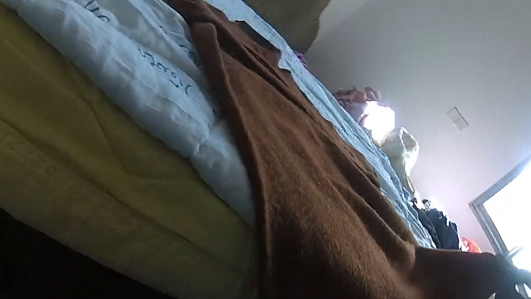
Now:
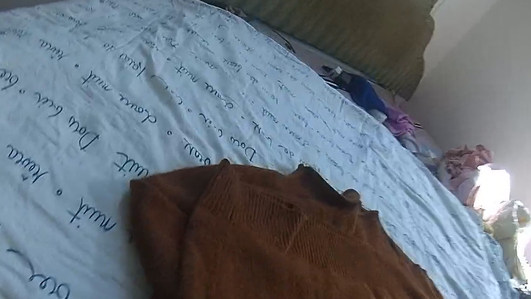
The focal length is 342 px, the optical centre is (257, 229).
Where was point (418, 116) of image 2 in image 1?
hidden
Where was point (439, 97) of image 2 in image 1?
[331, 58]
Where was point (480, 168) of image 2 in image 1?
[368, 103]
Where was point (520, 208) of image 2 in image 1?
[405, 134]
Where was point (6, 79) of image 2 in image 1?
out of view
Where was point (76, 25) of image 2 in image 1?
out of view
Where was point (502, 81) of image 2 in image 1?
[393, 46]
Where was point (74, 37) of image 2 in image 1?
out of view
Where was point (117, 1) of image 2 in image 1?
out of view
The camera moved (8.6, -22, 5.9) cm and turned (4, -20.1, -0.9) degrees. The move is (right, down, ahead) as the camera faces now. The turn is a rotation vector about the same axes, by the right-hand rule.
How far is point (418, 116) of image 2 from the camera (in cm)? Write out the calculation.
Match in image 1: hidden, so can't triangulate
Depth ≈ 225.7 cm
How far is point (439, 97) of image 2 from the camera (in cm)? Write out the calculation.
Match in image 1: (331, 58)
Lens distortion: too large to triangulate
Depth ≈ 212.2 cm
